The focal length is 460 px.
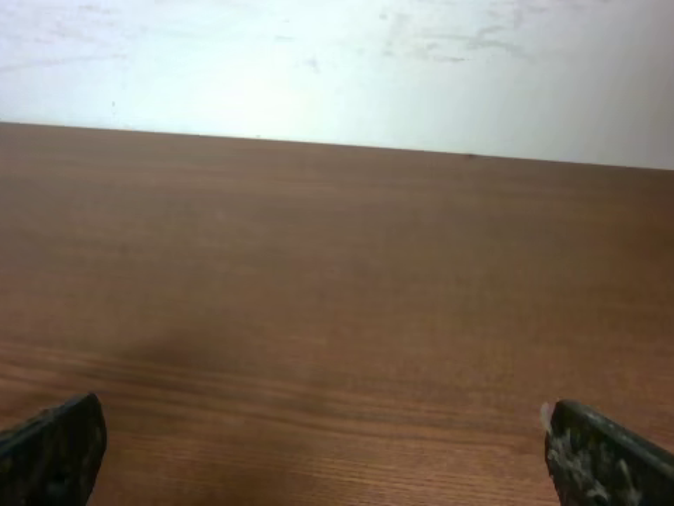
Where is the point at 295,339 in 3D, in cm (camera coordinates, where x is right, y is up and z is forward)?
(-2.9, -6.0, 31.5)

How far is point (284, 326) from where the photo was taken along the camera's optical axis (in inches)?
12.77

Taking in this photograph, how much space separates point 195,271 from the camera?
1.218ft

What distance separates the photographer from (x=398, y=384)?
28.8cm

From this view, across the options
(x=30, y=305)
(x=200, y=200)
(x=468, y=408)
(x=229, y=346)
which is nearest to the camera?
(x=468, y=408)

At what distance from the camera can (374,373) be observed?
0.295 m

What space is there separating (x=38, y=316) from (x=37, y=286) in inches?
1.52

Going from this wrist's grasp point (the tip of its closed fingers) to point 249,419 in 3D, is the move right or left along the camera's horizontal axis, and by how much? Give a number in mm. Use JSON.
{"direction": "left", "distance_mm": 49}

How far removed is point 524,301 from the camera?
35.9 cm

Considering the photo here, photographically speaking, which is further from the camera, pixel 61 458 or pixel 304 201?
pixel 304 201

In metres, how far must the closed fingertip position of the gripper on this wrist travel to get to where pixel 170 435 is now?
0.193

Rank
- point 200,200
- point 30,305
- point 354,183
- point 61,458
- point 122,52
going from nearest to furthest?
point 61,458 → point 30,305 → point 200,200 → point 354,183 → point 122,52

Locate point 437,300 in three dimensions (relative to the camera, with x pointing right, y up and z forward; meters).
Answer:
(0.078, -0.037, 0.356)

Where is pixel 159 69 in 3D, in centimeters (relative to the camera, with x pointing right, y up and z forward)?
(-22.2, 22.9, 56.3)

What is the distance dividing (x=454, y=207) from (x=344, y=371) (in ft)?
0.824

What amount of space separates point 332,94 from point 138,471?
1.521 feet

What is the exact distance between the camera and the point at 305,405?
272mm

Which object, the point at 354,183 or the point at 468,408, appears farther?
the point at 354,183

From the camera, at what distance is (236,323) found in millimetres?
325

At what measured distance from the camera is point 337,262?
15.42 inches

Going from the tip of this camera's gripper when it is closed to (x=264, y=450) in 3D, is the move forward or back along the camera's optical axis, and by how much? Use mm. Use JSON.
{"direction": "forward", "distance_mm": 152}

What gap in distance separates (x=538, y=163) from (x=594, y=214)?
12.5 cm

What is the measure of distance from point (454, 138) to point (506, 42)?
122 millimetres

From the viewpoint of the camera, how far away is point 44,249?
0.385 m

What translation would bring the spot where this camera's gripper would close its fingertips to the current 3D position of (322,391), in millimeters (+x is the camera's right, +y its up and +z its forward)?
(-8, -50, 185)

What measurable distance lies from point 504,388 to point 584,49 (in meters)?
0.426
